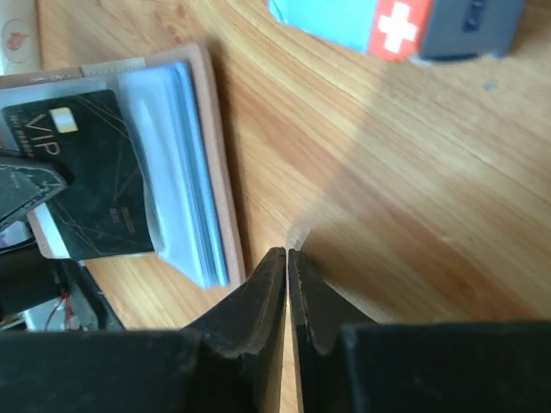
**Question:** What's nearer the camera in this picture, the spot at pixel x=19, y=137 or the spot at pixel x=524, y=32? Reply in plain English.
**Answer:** I'd say the spot at pixel x=524, y=32.

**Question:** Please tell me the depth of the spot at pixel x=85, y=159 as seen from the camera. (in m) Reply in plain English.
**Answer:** Depth: 0.201 m.

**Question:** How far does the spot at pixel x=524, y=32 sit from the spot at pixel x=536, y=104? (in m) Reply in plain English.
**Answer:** Somewhere around 0.014 m.

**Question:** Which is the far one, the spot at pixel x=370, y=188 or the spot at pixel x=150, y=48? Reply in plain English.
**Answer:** The spot at pixel x=150, y=48 sits farther back.

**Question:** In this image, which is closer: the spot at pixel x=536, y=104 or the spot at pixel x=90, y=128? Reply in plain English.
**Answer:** The spot at pixel x=536, y=104 is closer.

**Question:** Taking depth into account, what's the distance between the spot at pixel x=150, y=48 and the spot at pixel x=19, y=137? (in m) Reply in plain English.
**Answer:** approx 0.076 m

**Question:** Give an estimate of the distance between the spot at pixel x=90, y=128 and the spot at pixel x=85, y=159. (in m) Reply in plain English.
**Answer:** The distance is about 0.016 m.

